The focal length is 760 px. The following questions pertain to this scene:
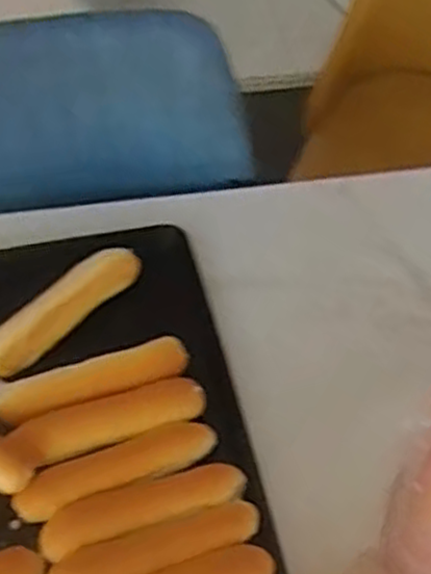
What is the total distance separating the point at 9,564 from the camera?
663 mm

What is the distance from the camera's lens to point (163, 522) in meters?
0.687

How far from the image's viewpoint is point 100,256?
852 millimetres

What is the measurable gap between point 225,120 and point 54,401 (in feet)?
1.328

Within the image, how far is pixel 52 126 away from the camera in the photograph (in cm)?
91.7

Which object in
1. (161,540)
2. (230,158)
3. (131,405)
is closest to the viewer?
(161,540)

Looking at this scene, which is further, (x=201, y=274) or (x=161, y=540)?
(x=201, y=274)

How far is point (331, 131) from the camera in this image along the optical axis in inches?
58.16

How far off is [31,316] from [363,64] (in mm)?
887

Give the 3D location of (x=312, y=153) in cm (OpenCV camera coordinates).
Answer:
(18.5, -24.4, 148.6)

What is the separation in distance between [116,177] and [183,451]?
36.4cm

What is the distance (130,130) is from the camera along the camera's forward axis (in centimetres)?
91.2

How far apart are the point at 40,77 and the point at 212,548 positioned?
21.46 inches

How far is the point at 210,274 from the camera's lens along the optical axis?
0.877 metres

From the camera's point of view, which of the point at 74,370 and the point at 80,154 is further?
the point at 80,154

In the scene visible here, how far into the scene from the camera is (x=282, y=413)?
896mm

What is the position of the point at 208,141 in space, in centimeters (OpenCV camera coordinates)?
(-0.6, -16.5, 93.8)

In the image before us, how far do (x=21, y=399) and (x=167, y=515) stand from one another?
0.184 meters

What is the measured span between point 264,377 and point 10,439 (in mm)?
304

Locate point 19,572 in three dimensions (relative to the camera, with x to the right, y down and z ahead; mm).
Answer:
(-177, 255, 658)

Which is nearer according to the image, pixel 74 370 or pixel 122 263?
pixel 74 370

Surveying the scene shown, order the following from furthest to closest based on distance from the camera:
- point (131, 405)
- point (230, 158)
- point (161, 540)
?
1. point (230, 158)
2. point (131, 405)
3. point (161, 540)

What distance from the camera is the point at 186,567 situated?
2.165ft
